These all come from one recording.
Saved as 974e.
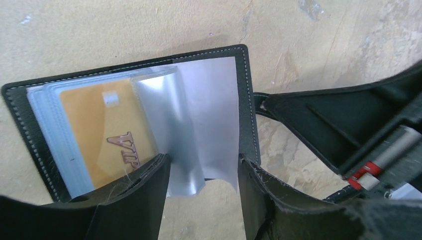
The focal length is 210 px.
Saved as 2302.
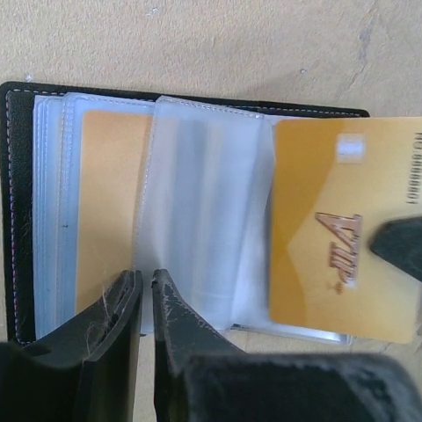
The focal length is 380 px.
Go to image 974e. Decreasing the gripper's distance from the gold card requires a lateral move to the left.
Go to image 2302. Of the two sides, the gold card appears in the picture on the right.
